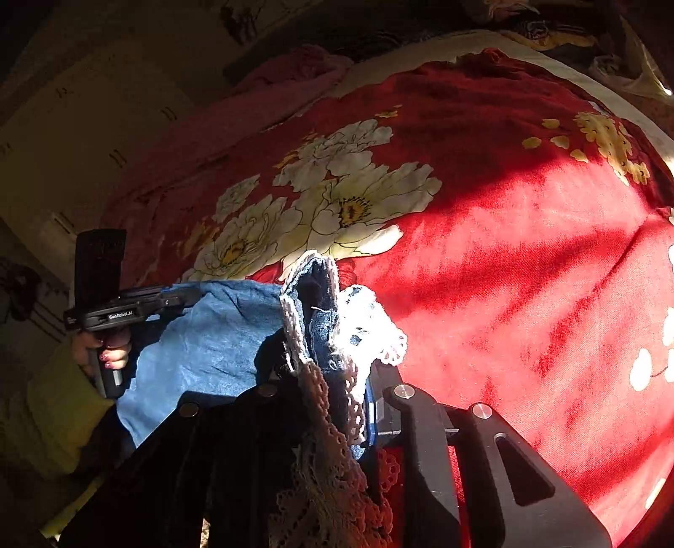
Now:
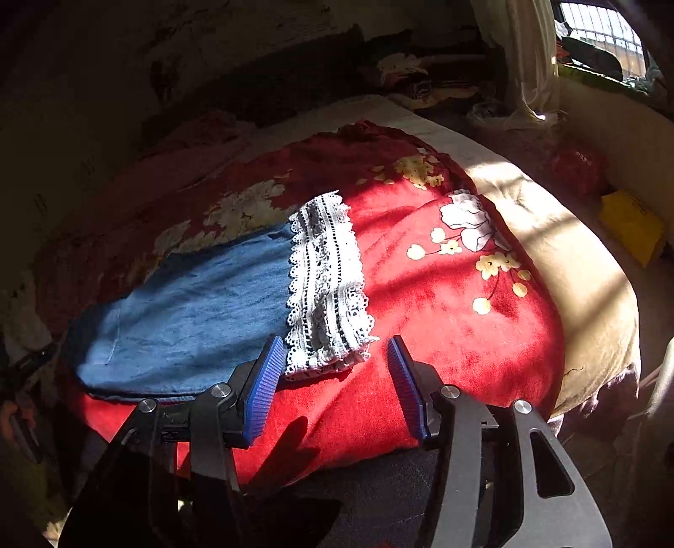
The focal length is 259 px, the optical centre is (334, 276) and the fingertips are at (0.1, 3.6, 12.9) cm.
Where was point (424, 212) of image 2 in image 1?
[652, 256]
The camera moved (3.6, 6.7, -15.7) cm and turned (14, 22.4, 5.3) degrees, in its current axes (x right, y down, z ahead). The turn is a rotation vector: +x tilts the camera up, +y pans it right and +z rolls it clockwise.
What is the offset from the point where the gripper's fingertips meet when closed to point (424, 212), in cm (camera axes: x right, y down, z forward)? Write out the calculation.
Same point in image 1: (652, 256)
Lens distortion: too large to triangulate
Depth by eye ≈ 27.5 cm
Right of the camera ≈ 10.2 cm
Down from the camera ≈ -7.2 cm
Offset = (right, down, depth) − fingertips = (10.2, -7.2, 27.5) − (0.1, 3.6, 12.9) = (10.1, -10.8, 14.6) cm
Between the fingers? no
